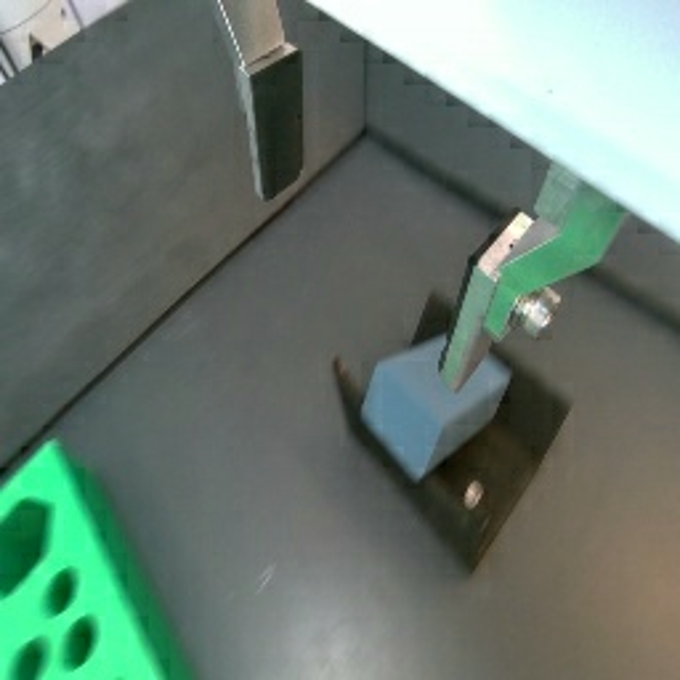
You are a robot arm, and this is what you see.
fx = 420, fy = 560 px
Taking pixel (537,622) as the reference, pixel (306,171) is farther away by 220 mm.
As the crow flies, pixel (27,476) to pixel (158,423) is 99 mm.
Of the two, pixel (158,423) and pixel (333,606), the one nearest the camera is pixel (333,606).
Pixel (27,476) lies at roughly 311 mm from the camera.
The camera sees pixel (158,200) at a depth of 419 mm.
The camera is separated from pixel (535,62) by 66 mm.
